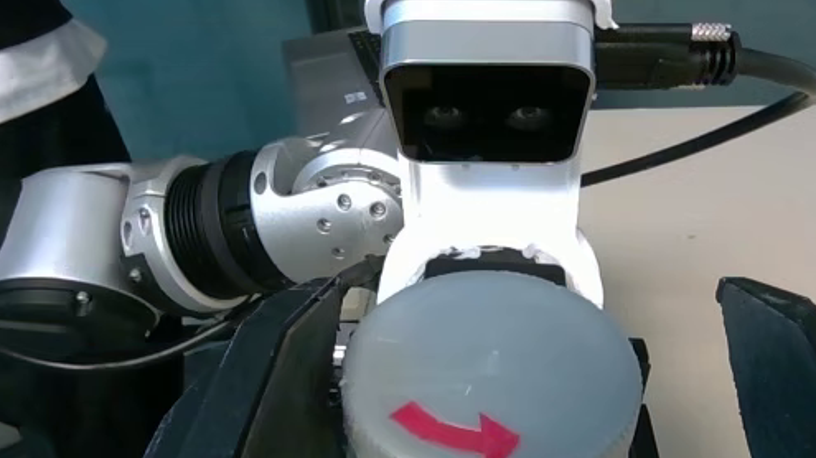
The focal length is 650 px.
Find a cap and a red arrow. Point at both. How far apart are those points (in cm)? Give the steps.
Cap: pixel (492, 384), depth: about 10.6 cm
Red arrow: pixel (457, 434), depth: about 9.9 cm
Gap across the image: about 0.8 cm
Depth gap = 10.6 - 9.9 = 0.7 cm
Distance = sqrt(gap across the image^2 + depth gap^2) = sqrt(0.8^2 + 0.7^2) = 1.1 cm
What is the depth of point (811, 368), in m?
0.09
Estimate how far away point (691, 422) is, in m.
0.34
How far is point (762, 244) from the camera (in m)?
0.46
